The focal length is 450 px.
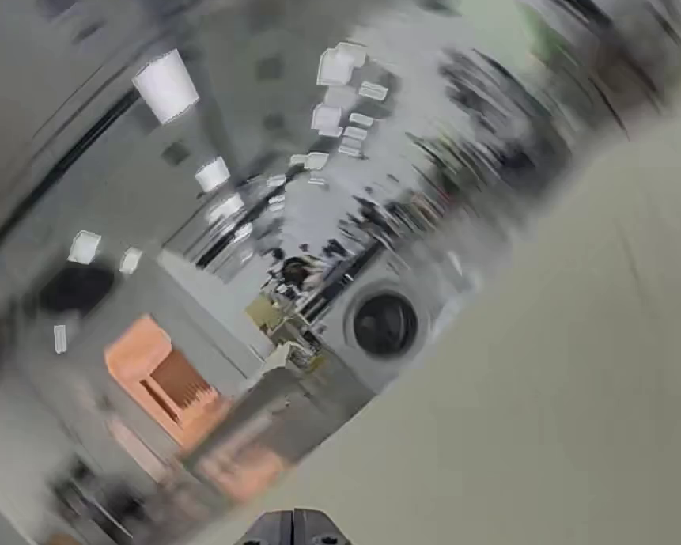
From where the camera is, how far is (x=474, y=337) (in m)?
1.148

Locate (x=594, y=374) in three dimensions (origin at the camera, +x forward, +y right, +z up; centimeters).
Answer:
(59.1, 38.0, -14.0)

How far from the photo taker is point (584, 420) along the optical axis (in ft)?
1.739

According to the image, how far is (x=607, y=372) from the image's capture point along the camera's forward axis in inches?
22.34

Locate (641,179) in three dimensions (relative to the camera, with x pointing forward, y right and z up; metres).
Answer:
(0.957, 0.753, 0.247)

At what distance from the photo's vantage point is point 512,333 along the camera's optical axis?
96.6 cm

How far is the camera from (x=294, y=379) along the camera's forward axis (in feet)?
6.981

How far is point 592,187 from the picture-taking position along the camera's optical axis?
4.160 feet

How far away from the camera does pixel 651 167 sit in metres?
0.955

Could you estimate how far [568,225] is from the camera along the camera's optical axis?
1.215 metres

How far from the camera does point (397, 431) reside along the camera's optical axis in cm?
101.5
